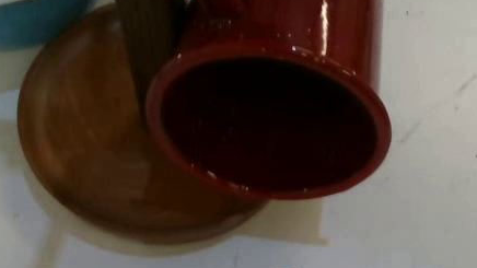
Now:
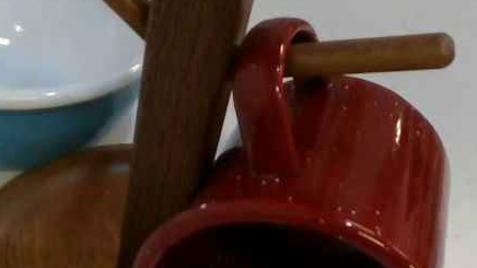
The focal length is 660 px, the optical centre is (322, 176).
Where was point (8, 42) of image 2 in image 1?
out of view
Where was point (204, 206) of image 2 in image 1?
[179, 56]
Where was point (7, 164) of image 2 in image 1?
[27, 42]
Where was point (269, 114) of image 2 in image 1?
out of view
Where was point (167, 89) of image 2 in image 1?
out of view
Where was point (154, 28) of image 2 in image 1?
out of view
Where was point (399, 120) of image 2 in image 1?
out of view
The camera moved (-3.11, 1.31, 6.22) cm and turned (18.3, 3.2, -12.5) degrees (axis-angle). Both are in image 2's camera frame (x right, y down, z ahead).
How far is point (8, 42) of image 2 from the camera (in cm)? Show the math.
Match in image 1: out of view, so can't triangulate
Depth by eye ≈ 36.6 cm
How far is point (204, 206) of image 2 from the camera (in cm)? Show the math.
Match in image 1: (179, 56)
Lens distortion: small
With the camera's turn undone = (179, 56) rotated by (-18.3, -3.2, 12.5) degrees = (149, 235)
Shift in x = 149 − 204 = -55 px
Pixels from centre = 149 − 322 = -173 px
Depth = (focal length × move right − pixels from centre × move ahead) / shift = (660 × (-3.11) − (-173) × 6.22) / (-55) = (-2052.6 − (-1076.06)) / (-55) = -976.54 / (-55) = 17.8 cm
